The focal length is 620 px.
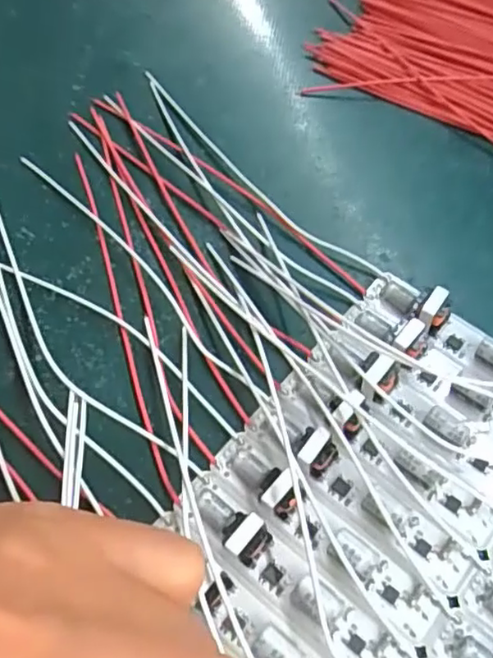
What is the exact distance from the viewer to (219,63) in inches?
10.32

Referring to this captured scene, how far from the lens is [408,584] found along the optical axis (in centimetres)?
16.5

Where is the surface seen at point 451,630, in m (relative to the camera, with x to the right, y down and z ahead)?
(0.053, 0.078, 0.159)

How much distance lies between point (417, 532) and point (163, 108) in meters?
0.192

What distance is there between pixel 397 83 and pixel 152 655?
226 mm

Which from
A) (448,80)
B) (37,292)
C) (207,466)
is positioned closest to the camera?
(207,466)

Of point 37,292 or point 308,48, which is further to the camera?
point 308,48

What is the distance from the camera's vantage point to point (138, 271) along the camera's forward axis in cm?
21.8

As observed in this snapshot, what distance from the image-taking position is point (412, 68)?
25.4 centimetres

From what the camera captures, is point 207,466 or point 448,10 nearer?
point 207,466

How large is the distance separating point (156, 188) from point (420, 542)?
157 mm

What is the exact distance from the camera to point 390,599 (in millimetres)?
164

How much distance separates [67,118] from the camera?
0.260 m

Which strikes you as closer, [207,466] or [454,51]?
[207,466]

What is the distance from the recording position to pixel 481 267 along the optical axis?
214 mm

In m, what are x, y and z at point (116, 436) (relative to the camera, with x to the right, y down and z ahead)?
(-0.037, 0.031, 0.187)

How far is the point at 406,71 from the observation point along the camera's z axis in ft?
0.835

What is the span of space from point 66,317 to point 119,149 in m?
0.076

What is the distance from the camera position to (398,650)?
0.519ft

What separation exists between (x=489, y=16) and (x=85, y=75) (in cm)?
17.8

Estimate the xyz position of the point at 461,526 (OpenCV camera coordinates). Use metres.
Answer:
(0.060, 0.055, 0.171)

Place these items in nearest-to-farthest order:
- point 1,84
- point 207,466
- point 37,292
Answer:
point 207,466
point 37,292
point 1,84

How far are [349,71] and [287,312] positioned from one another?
0.119 meters
